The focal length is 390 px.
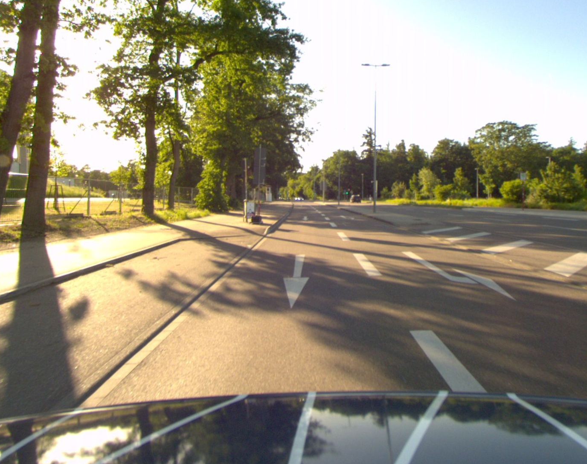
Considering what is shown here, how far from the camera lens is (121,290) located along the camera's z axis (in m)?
7.06

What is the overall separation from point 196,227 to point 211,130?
16.3 m

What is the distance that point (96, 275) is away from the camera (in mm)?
7952

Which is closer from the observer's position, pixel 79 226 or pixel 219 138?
pixel 79 226

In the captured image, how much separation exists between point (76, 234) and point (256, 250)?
6.34m

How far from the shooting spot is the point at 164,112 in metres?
21.1

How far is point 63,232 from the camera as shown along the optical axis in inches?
539

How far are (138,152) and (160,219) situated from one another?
3757 millimetres

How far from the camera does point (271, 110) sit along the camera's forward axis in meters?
35.8

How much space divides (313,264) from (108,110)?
15737 mm

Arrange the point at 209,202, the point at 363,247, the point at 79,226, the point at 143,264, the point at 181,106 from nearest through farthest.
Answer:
1. the point at 143,264
2. the point at 363,247
3. the point at 79,226
4. the point at 181,106
5. the point at 209,202

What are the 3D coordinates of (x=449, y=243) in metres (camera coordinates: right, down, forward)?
(5.13, 0.37, 12.49)

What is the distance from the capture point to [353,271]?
8566mm

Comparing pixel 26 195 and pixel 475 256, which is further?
pixel 26 195

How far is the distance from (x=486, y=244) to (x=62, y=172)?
97.4 feet

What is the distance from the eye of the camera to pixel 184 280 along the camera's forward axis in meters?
7.94

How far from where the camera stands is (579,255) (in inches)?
386

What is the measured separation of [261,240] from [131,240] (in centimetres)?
444

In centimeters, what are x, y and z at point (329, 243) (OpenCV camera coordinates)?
(130, 38, 1351)

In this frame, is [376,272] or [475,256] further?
[475,256]

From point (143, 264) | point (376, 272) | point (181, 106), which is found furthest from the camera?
point (181, 106)

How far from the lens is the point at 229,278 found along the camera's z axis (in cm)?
830

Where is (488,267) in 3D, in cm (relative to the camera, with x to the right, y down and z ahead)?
(436, 78, 852)
